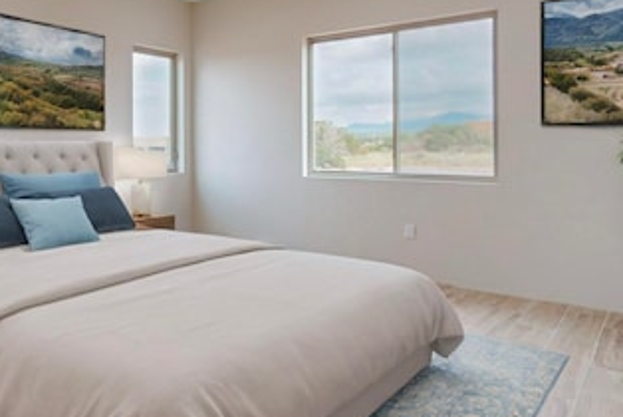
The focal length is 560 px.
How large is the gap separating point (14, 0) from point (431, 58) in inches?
139

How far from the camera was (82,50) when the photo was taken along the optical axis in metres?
4.70

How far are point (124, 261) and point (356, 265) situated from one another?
1187 millimetres

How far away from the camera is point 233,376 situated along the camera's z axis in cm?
172

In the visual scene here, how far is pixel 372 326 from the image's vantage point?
2.44 metres

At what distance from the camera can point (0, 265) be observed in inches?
100

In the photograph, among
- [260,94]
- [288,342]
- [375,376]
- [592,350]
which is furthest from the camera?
[260,94]

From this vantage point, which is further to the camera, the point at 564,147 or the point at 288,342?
the point at 564,147

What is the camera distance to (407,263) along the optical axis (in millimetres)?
5131

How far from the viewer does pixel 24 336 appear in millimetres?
1815

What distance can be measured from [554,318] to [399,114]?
1965 millimetres

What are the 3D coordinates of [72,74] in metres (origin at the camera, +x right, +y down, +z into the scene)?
(-2.13, -1.19, 4.64)

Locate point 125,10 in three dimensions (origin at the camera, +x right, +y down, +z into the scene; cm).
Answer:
(-182, -193, 512)

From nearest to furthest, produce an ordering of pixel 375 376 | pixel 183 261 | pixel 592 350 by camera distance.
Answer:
pixel 375 376 → pixel 183 261 → pixel 592 350

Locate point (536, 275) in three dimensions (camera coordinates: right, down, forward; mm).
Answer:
(1607, 456, 4641)

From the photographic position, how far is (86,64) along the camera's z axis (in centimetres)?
475

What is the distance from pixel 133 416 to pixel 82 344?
1.25 ft

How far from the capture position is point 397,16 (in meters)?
4.89

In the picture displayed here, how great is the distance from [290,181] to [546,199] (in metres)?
2.19

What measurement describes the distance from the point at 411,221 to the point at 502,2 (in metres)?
1.88

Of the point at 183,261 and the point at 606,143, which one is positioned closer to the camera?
the point at 183,261

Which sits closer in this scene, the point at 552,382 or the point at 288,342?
the point at 288,342

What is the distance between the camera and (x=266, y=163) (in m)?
5.71
